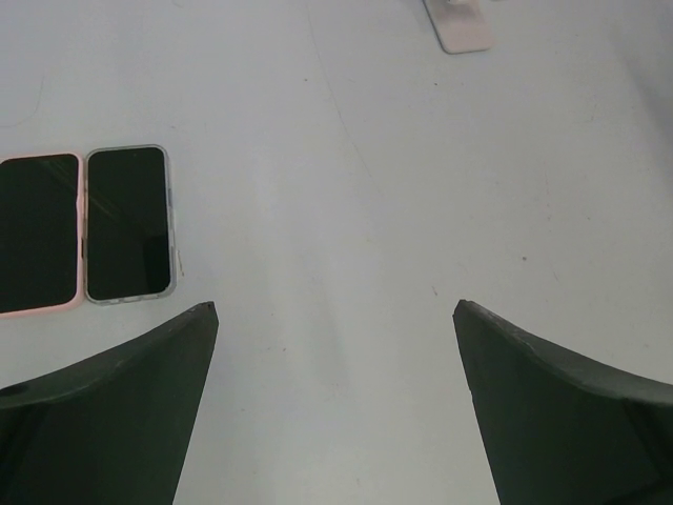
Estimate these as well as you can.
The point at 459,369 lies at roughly 37.5 cm from the camera.
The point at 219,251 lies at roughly 38.2 cm from the camera.
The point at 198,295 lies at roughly 36.7 cm from the camera.
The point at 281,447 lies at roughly 33.7 cm from the camera.
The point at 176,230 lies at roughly 38.3 cm from the camera.
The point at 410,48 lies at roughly 48.5 cm from the camera.
